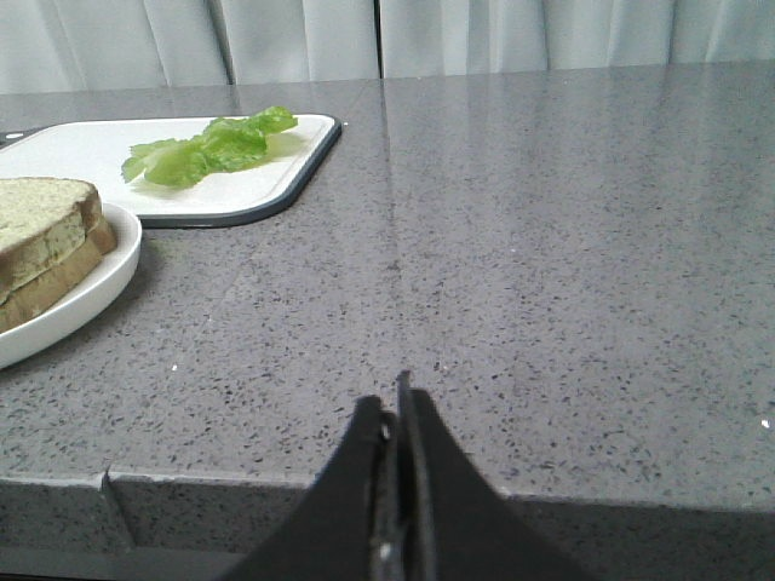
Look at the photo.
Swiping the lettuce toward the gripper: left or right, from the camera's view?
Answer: right
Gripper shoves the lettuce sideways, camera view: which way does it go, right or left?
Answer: left
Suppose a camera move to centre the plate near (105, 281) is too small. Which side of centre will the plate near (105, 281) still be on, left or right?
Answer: left
